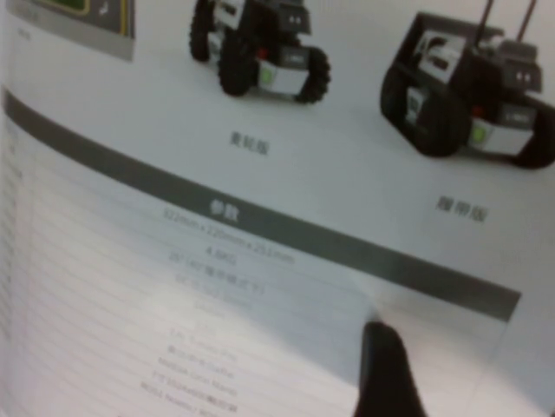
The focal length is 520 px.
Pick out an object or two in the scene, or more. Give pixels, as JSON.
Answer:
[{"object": "page", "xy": [261, 175]}]

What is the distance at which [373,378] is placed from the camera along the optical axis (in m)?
0.090

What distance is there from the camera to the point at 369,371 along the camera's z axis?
0.093m

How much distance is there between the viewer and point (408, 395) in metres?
0.086

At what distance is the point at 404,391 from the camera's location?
87 mm
